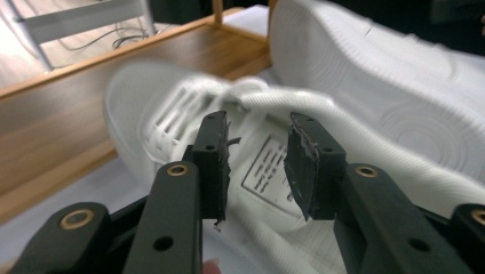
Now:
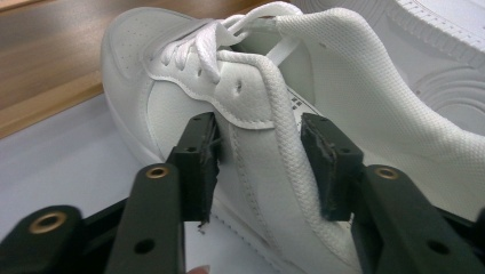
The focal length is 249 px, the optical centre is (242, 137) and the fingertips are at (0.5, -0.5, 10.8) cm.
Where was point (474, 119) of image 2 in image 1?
[427, 142]
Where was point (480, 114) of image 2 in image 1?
[430, 137]
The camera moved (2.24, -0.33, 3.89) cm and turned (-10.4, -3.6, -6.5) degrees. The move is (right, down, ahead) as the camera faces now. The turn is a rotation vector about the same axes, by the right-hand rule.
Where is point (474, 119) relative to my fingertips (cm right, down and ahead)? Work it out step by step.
In image 1: (427, 142)
Lens distortion: small
Without the rotation = (427, 142) rotated by (10.4, 3.6, 6.5) degrees = (454, 119)
Disparity in x = 454 - 474 = -20 px
Pixels from centre = 454 - 242 = 212 px
Depth = (focal length * move right - pixels from centre * move ahead) / disparity = (249 * 2.24 - 212 * 3.89) / (-20) = (557.76 - 824.68) / (-20) = -266.92 / (-20) = 13.3 cm
Right of the camera = (x - centre x) * depth / focal length = (474 - 242) * 13.3 / 249 = 12.4 cm
Down from the camera = (y - centre y) * depth / focal length = (119 - 137) * 13.3 / 249 = -1.0 cm
Offset = (right, down, depth) - fingertips = (12.4, -1.0, 13.3) - (0.5, -0.5, 10.8) = (11.9, -0.5, 2.5) cm
Between the fingers? no
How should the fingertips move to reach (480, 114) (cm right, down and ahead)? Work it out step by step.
In image 1: (430, 137)
Lens distortion: small
Without the rotation = (430, 137) rotated by (10.4, 3.6, 6.5) degrees = (459, 114)
Disparity in x = 459 - 480 = -21 px
Pixels from centre = 459 - 242 = 217 px
Depth = (focal length * move right - pixels from centre * move ahead) / disparity = (249 * 2.24 - 217 * 3.89) / (-21) = (557.76 - 844.13) / (-21) = -286.37 / (-21) = 13.6 cm
Right of the camera = (x - centre x) * depth / focal length = (480 - 242) * 13.6 / 249 = 13.0 cm
Down from the camera = (y - centre y) * depth / focal length = (114 - 137) * 13.6 / 249 = -1.3 cm
Offset = (right, down, depth) - fingertips = (13.0, -1.3, 13.6) - (0.5, -0.5, 10.8) = (12.5, -0.8, 2.8) cm
Between the fingers? no
